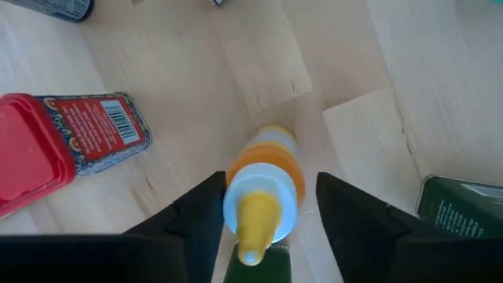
Q1. Up or down in my own frame, to aim at the red tin at pixel (x=64, y=141)?
A1. up

Q2. Tell me how far the end effector's fingertips are from the yellow dropper bottle at pixel (x=262, y=196). (Unit: inches)
A2. 1.0

Q3. Is the red tin at pixel (x=64, y=141) on the gripper's right or left side?
A3. left

